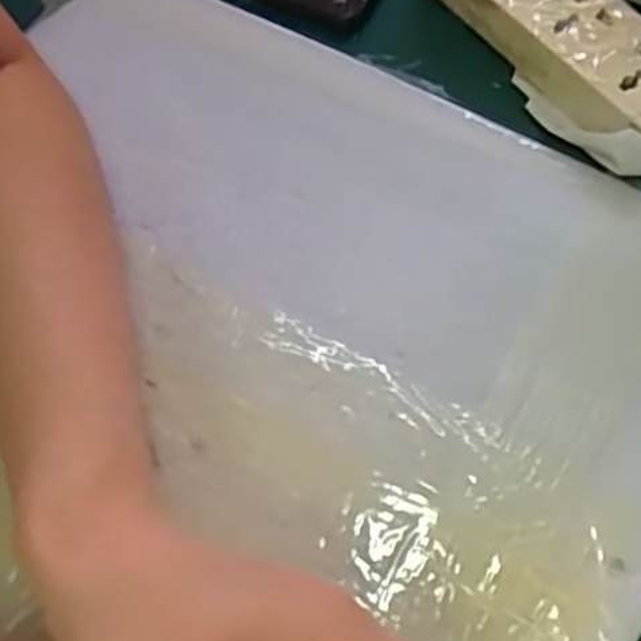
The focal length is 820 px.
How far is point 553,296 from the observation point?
36.3cm

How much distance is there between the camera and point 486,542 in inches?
13.08

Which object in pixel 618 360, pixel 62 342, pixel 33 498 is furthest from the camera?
pixel 618 360

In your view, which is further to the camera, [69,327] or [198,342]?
[198,342]

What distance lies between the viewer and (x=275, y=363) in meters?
0.37

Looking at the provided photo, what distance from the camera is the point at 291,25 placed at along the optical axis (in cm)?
44.0

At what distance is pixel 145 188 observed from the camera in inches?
16.20

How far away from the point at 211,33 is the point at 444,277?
7.44 inches

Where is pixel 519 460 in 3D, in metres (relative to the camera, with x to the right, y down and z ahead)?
(0.084, 0.059, 0.342)

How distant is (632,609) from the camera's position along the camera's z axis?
1.037 ft

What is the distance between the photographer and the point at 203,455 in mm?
359

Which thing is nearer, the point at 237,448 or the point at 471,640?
the point at 471,640

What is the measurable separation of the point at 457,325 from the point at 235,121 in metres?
0.16

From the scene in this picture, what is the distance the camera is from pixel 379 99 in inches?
16.42

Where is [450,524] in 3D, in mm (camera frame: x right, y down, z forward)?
(54, 84, 338)

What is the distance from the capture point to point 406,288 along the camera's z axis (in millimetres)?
375

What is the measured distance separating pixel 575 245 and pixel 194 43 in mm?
227

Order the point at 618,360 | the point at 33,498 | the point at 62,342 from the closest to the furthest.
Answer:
the point at 33,498 < the point at 62,342 < the point at 618,360

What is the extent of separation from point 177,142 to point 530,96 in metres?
0.18

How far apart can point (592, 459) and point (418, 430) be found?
0.07m

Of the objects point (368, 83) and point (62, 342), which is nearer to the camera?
point (62, 342)

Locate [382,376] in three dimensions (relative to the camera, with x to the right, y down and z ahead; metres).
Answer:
(0.027, 0.025, 0.363)

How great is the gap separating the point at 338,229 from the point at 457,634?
0.19 m
